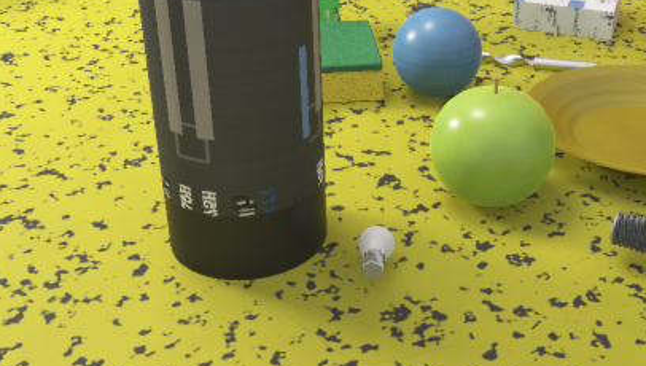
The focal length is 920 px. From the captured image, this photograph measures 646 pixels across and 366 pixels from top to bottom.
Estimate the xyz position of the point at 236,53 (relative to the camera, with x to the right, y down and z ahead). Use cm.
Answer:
(-4.0, -6.0, 43.2)

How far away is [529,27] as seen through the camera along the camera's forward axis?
0.795 meters

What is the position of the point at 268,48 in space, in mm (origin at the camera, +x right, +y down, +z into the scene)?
(-26, -63, 435)

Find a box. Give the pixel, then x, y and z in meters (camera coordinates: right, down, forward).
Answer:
(568, 8), at (0.212, -0.150, 0.772)

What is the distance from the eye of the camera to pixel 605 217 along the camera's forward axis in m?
0.535

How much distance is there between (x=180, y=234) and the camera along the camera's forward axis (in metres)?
0.500

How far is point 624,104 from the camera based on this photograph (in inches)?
25.72

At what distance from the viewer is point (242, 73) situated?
438 millimetres

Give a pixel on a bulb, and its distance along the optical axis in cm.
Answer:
[376, 250], 48.9 cm

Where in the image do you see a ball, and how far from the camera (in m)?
(438, 51), 0.640 m

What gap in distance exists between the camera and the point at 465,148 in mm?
512

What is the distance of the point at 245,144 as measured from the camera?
45.7 cm

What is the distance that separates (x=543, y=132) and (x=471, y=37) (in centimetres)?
15.4

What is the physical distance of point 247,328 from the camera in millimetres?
464
